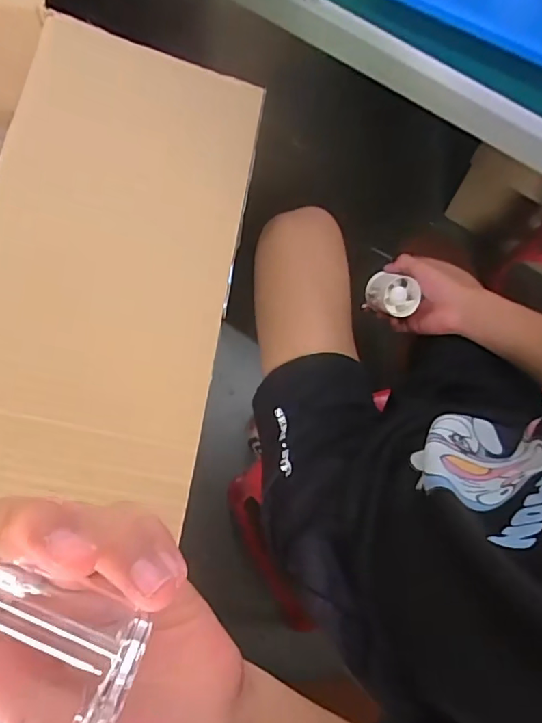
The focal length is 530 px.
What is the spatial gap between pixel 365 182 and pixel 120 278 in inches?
32.90

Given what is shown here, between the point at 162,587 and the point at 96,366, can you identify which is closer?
the point at 162,587

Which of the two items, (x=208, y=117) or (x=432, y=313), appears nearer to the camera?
(x=208, y=117)

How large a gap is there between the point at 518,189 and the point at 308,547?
36.79 inches

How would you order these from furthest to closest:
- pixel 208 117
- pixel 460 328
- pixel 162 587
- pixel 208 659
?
1. pixel 460 328
2. pixel 208 117
3. pixel 208 659
4. pixel 162 587

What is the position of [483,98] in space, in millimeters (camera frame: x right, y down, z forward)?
(230, -283, 603)

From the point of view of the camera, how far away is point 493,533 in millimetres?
305

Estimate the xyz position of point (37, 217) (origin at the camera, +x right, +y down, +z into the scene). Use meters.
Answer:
(-0.243, -0.147, 0.559)

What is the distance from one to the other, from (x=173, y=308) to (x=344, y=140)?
65.5 centimetres

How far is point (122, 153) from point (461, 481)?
436 millimetres

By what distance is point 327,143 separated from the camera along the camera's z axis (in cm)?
110.7

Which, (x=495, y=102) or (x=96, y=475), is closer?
(x=495, y=102)

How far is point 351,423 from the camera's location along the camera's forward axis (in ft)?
2.005

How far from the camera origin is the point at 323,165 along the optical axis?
3.860 feet

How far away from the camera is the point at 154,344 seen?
0.677 m

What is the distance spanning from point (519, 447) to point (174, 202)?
0.422 meters

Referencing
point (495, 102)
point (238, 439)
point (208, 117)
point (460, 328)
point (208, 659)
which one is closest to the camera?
point (208, 659)

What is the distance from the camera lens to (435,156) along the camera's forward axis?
1269 mm

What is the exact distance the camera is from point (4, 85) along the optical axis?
20.34 inches

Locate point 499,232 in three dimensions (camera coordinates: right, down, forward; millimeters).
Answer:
(532, -298, 1272)

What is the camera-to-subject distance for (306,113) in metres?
0.997

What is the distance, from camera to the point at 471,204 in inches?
48.70

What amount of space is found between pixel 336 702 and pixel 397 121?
1116mm
